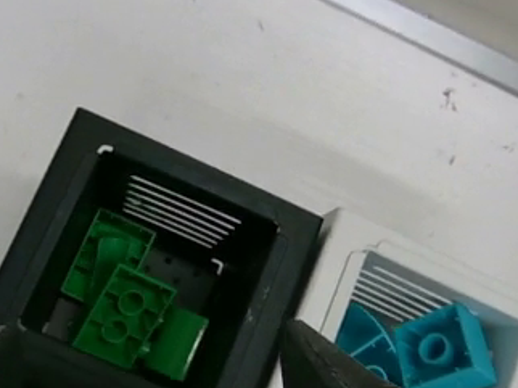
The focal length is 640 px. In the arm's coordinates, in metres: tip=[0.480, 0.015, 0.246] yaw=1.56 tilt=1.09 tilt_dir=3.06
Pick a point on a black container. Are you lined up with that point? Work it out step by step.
Black container: pixel (237, 250)
Where the gripper would land if it went straight down: (117, 366)
Error right in the picture ≈ 0.055 m
Error up in the picture ≈ 0.055 m
Picture right, in the arm's axes = (cos(yaw), sin(yaw)) = (cos(1.56), sin(1.56)) = (0.011, 1.000)
Picture up, in the arm's axes = (-sin(yaw), cos(yaw)) = (-1.000, 0.011)
Move = error right · picture right + error up · picture up = 0.055 · (0.011, 1.000) + 0.055 · (-1.000, 0.011) = (-0.054, 0.056) m
Goal = tip + move = (0.480, 0.015) + (-0.054, 0.056) = (0.426, 0.071) m
Distance to move = √((-0.054)² + 0.056²) = 0.078 m
Lined up (within 0.02 m)? 0.078 ≥ 0.02, so no
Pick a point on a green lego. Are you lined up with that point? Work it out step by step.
Green lego: pixel (118, 327)
Where the gripper would land if it went straight down: (117, 366)
Error right in the picture ≈ 0.000 m
Error up in the picture ≈ 0.019 m
Picture right, in the arm's axes = (cos(yaw), sin(yaw)) = (cos(1.56), sin(1.56)) = (0.011, 1.000)
Picture up, in the arm's axes = (-sin(yaw), cos(yaw)) = (-1.000, 0.011)
Move = error right · picture right + error up · picture up = 0.000 · (0.011, 1.000) + 0.019 · (-1.000, 0.011) = (-0.019, 0.000) m
Goal = tip + move = (0.480, 0.015) + (-0.019, 0.000) = (0.461, 0.015) m
Distance to move = √((-0.019)² + 0.000²) = 0.019 m
Lined up (within 0.02 m)? 0.019 < 0.02, so yes
